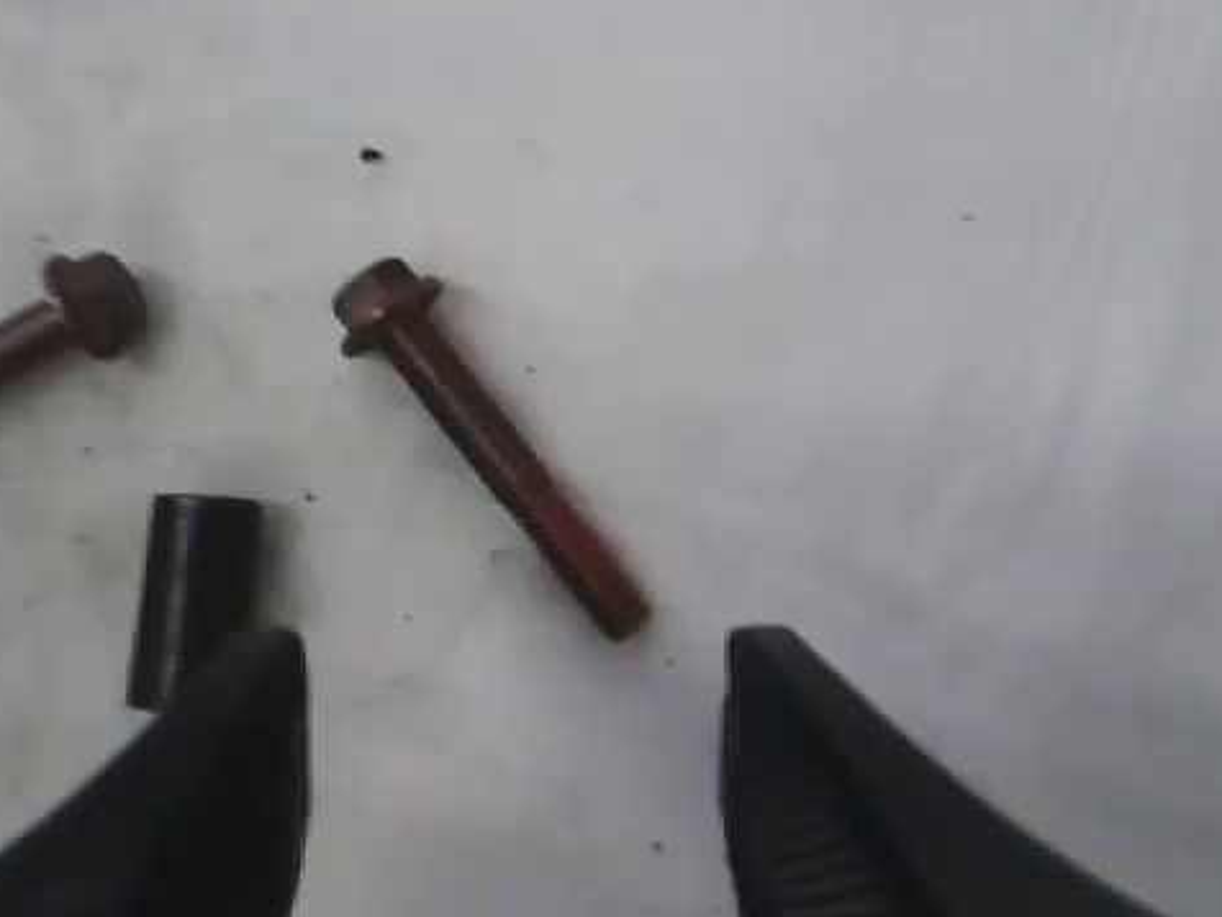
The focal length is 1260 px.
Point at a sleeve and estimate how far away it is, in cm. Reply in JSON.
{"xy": [186, 599], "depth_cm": 19.8}
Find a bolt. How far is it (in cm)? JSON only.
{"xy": [494, 445], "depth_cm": 20.3}
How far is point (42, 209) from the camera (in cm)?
22.7
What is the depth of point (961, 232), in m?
0.210
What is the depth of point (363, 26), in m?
0.228
